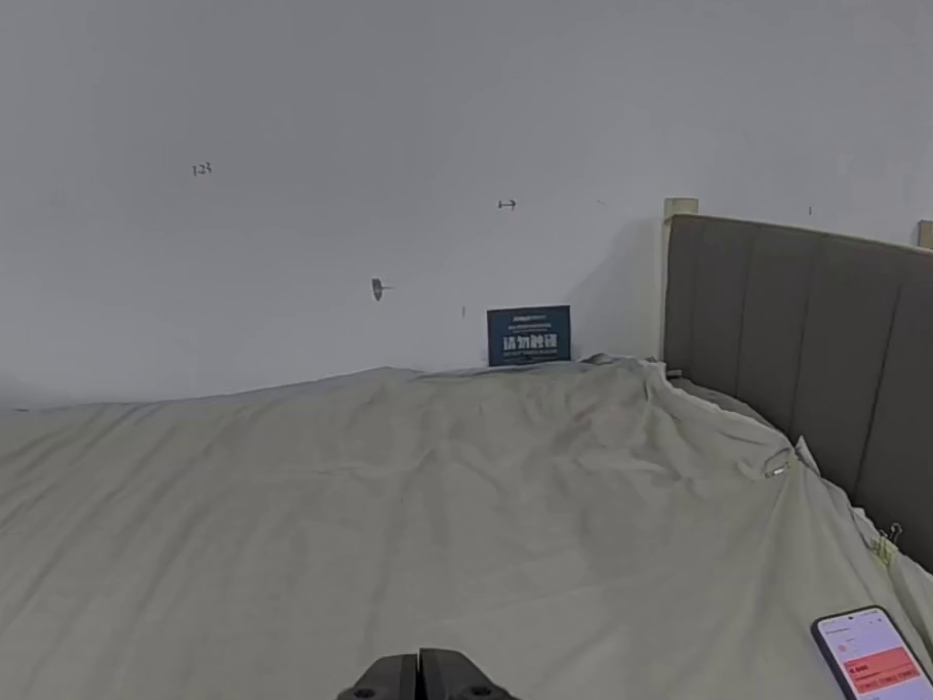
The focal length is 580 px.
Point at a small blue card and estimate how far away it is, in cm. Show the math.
Location: (526, 335)
Edge pixels: (488, 338), (569, 333)
Apparent size = sqrt((569 - 488)^2 + (338 - 333)^2) = 81 px
Physical size: about 17.5 cm
Distance from the camera = focal length * physical size / apparent size = 580 * 17.5 / 81 = 125.3 cm
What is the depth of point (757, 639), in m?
0.409
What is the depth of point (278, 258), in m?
1.135
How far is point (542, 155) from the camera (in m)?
1.087
